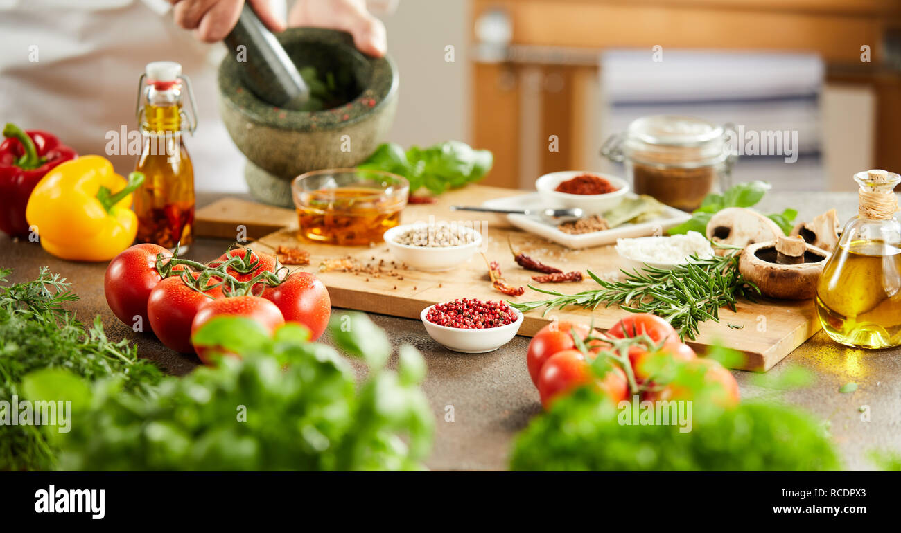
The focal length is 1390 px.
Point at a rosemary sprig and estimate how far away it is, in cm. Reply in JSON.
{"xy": [665, 292], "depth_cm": 110.3}
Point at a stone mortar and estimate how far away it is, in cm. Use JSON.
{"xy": [309, 131], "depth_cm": 133.7}
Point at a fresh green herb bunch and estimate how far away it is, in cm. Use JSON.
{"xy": [265, 408], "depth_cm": 77.3}
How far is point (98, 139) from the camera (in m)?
1.484
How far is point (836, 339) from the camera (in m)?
1.058
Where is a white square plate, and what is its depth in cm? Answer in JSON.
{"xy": [583, 238], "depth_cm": 126.3}
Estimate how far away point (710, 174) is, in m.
1.372
